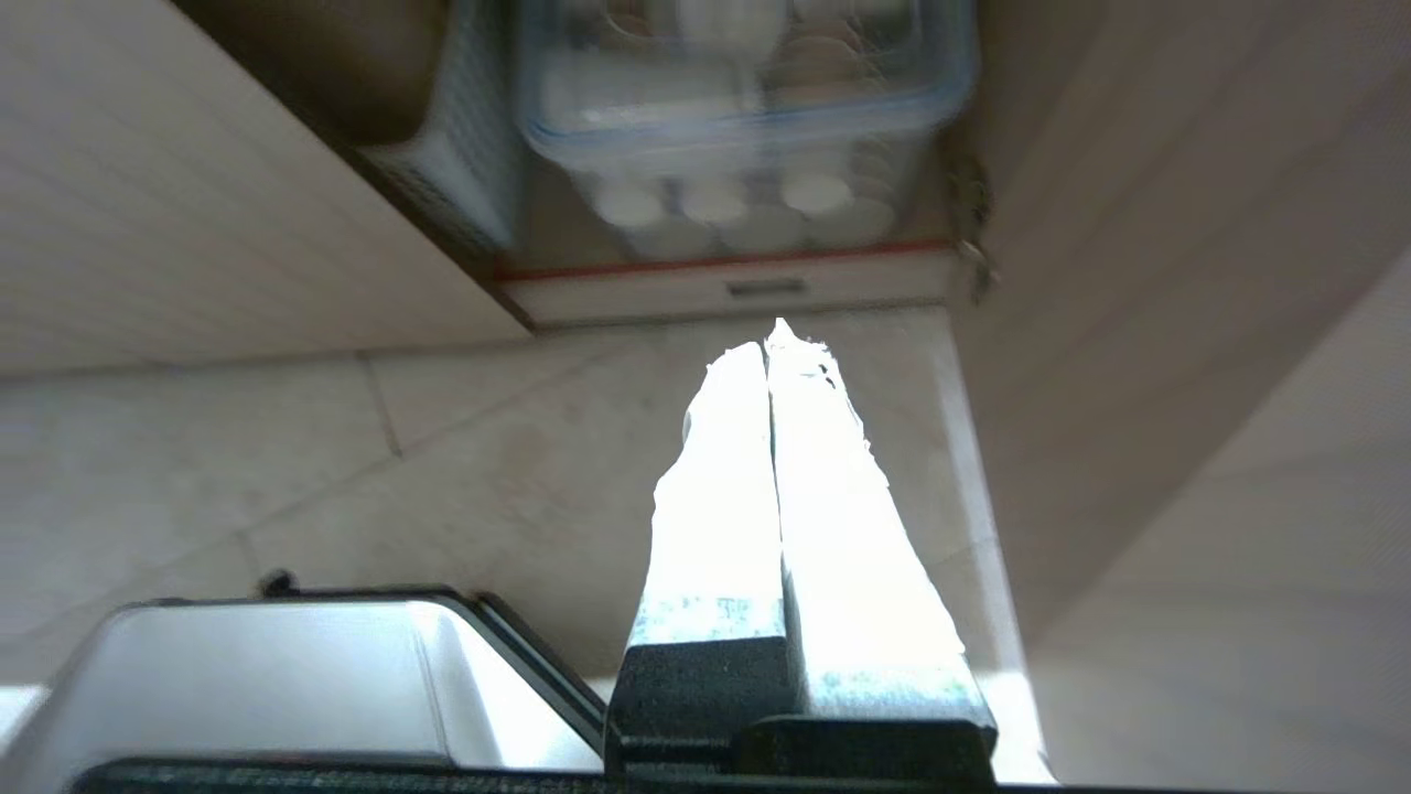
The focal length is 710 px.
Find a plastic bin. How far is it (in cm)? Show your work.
Pixel: (736, 117)
Opposite edges: (521, 130), (935, 130)
Span in pixels = 935 − 521 = 414 px
True span ≈ 27.6 cm
Distance = focal length × true span ÷ span in pixels = 710 × 27.6 ÷ 414 = 47.3 cm
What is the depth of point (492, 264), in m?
0.69
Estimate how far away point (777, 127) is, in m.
0.46
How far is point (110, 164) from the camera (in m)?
0.40
